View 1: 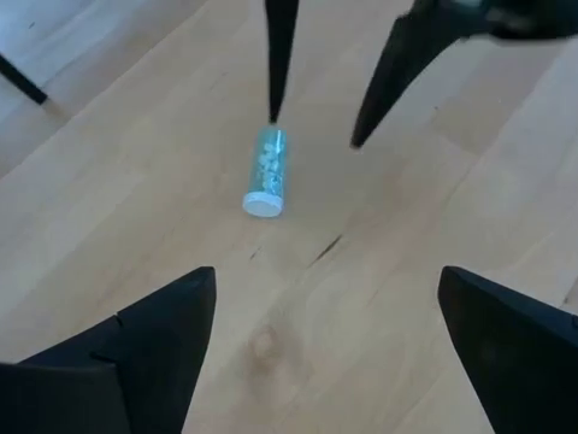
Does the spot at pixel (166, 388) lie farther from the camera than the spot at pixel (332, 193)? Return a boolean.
false

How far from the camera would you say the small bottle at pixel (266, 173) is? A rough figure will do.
27 cm

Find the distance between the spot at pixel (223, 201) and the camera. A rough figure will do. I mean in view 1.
29 cm

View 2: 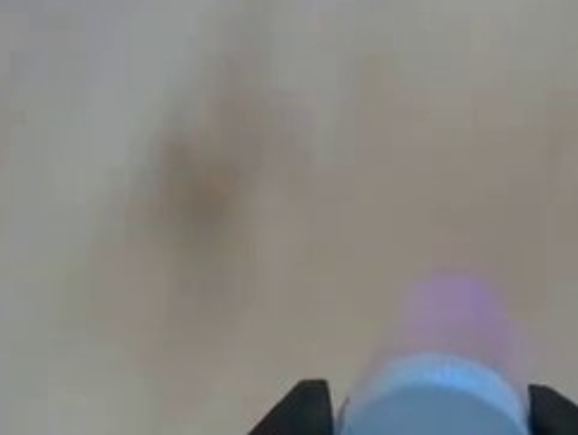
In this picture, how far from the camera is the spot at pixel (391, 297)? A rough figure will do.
18 cm

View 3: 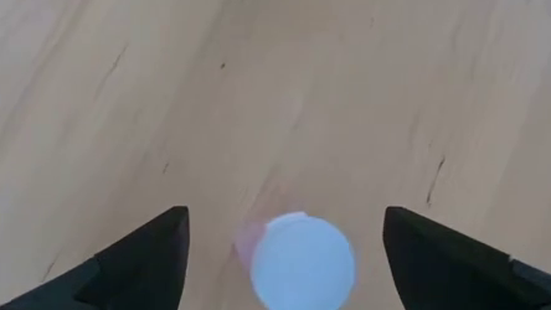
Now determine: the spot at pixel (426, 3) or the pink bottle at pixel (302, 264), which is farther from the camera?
the spot at pixel (426, 3)

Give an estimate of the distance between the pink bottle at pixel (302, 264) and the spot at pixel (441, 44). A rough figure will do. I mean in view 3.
13 cm

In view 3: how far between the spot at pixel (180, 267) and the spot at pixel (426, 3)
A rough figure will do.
16 cm

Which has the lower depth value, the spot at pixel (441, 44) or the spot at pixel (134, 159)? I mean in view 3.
the spot at pixel (134, 159)

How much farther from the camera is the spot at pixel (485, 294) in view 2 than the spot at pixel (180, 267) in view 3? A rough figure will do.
8 cm

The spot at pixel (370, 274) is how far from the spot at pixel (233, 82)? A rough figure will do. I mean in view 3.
10 cm

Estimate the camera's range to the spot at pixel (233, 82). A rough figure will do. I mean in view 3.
16 cm

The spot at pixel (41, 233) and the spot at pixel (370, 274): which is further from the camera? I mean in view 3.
the spot at pixel (370, 274)

